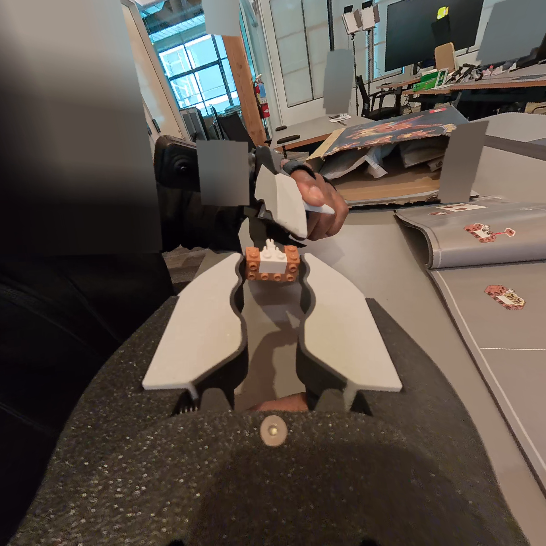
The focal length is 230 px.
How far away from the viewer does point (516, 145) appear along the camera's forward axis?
437 millimetres

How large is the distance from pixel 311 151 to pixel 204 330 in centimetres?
194.1

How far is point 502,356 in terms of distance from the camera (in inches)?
6.27

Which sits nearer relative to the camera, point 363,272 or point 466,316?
point 466,316

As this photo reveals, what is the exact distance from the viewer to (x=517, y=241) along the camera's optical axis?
20.1 centimetres

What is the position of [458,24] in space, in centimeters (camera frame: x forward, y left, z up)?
(419.8, -340.1, 455.2)

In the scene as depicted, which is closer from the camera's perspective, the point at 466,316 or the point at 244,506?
the point at 244,506

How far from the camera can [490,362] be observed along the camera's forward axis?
15.8 cm

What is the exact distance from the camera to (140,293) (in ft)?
0.847

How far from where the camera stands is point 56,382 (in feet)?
0.528

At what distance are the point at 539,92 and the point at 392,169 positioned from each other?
2228 millimetres

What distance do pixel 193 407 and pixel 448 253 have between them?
24.7 cm

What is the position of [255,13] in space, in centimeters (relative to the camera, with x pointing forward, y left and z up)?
(490.1, 38.0, 555.8)

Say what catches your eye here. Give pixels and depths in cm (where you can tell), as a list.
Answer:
- torn cardboard box [384, 165]
- open instruction booklet [473, 236]: 21.2 cm
- small brown brick assembly [276, 276]: 13.9 cm
- grey table [369, 266]: 27.2 cm

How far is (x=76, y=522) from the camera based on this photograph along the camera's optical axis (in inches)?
1.49

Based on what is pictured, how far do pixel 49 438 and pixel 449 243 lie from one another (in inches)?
13.66

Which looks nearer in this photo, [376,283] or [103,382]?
[103,382]

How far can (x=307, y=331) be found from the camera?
79 mm
